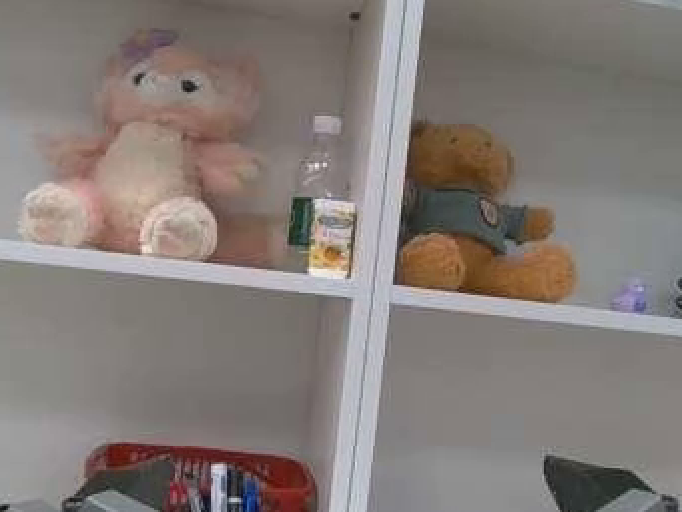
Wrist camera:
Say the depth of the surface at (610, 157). 108.3cm
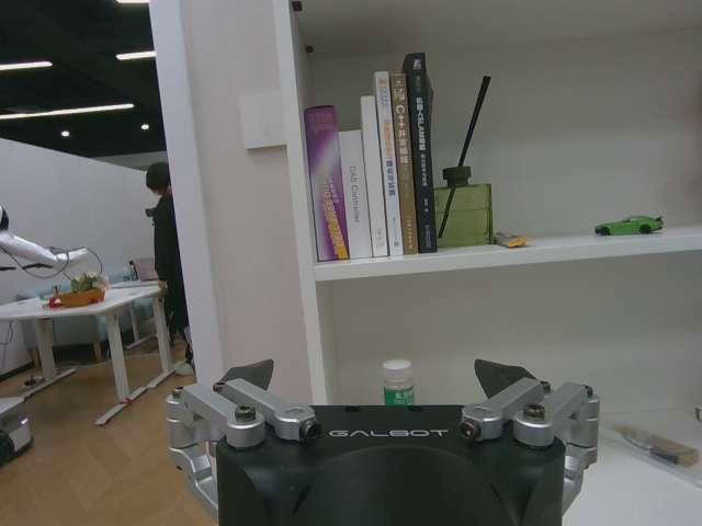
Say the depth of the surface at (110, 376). 360.6cm
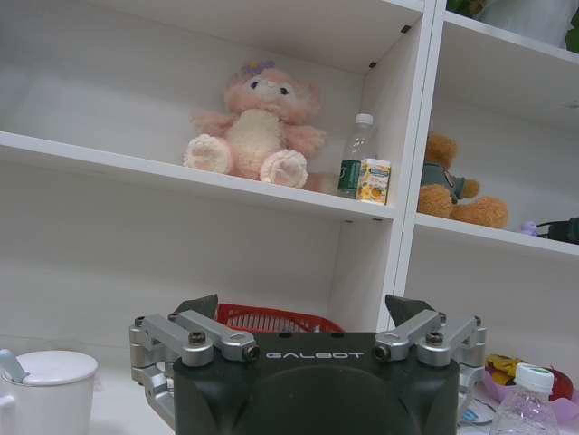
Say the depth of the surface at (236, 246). 75.2cm
